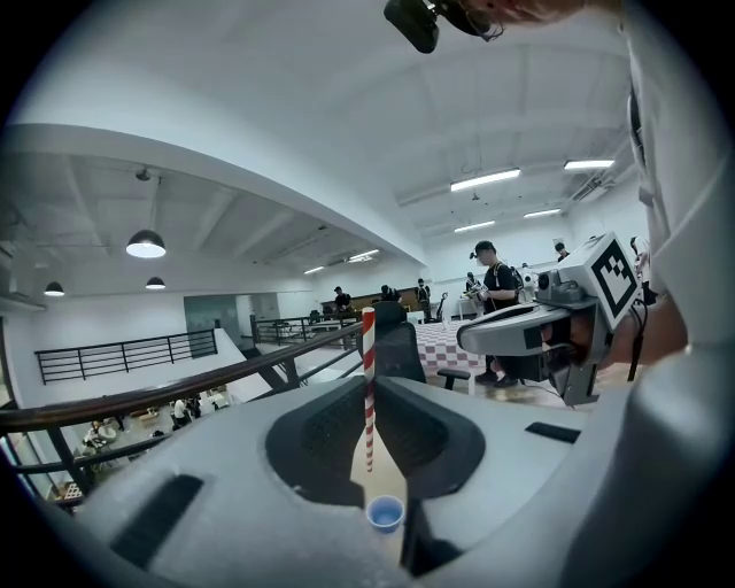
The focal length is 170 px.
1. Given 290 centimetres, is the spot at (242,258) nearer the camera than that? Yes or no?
No
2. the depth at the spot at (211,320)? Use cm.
~477.0 centimetres
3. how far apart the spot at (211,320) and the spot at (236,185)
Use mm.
~6121 millimetres
